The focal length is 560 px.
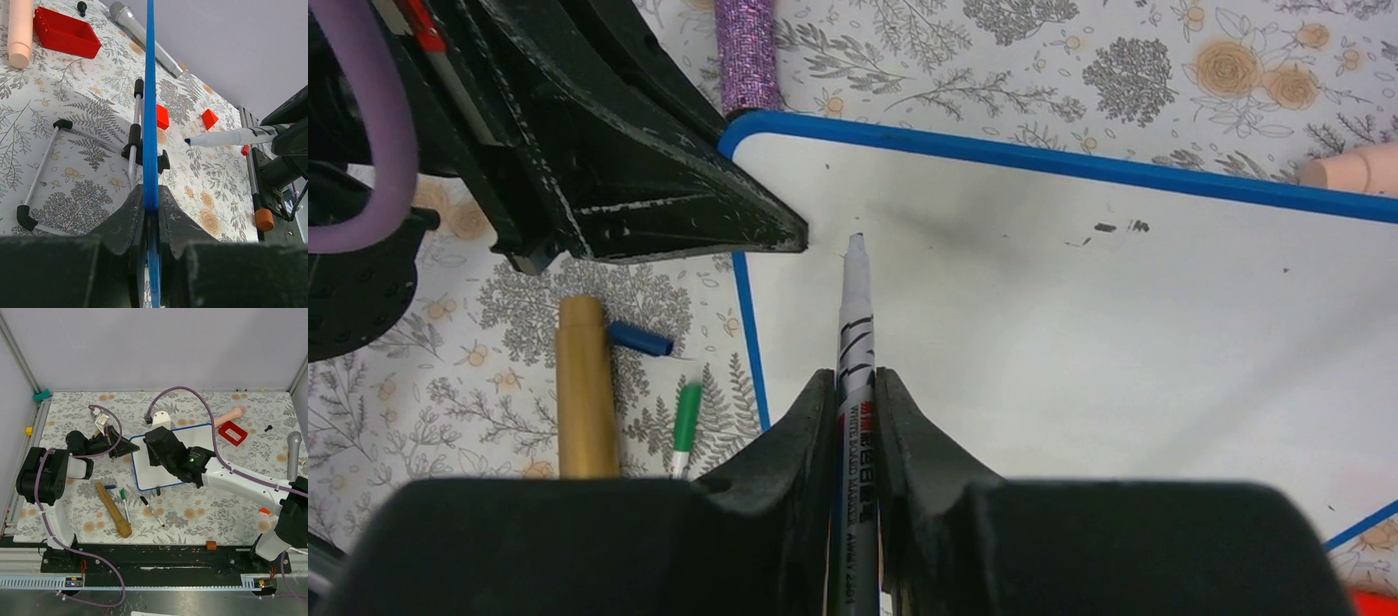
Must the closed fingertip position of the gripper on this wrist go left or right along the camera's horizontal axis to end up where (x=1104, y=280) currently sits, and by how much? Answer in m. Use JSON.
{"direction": "right", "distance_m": 0.086}

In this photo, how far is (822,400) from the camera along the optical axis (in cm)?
12.0

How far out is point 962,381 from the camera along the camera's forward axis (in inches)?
9.76

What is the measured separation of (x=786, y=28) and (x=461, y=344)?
31.4 cm

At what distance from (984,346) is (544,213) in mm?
173

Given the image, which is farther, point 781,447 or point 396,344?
point 396,344

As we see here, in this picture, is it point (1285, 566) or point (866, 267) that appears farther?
point (866, 267)

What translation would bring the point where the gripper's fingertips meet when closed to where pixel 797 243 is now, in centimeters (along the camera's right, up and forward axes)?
(-2.1, 4.3, 5.1)

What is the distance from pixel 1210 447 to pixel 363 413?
20.23 inches

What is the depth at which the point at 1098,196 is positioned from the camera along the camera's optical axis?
16.9cm

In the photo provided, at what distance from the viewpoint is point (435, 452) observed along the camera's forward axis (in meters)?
0.368

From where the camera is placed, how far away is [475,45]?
15.0 cm

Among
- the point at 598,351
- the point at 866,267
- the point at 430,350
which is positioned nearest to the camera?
the point at 866,267

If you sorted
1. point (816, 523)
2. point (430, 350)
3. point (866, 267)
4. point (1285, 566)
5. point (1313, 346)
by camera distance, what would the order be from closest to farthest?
point (1285, 566) → point (816, 523) → point (866, 267) → point (1313, 346) → point (430, 350)

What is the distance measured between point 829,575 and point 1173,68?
39.3cm

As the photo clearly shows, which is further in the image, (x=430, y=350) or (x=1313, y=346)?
(x=430, y=350)

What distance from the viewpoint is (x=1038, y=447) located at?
0.891ft

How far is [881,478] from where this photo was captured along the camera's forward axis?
4.00 inches

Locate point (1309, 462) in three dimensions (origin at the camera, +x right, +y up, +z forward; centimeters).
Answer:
(19.3, -6.3, 23.6)

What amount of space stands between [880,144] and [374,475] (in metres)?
0.419

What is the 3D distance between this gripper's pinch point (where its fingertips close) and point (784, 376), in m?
0.126

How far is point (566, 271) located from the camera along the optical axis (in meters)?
0.379

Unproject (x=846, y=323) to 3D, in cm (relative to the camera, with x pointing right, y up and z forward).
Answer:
(-0.3, -0.3, 15.2)

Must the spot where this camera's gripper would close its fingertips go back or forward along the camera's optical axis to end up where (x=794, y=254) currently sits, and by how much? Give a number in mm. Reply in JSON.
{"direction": "forward", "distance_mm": 64}

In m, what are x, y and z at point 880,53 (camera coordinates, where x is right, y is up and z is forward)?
(0.015, 0.180, 0.381)

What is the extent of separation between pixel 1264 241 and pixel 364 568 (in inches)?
8.16

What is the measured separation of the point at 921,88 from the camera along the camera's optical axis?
37.4 centimetres
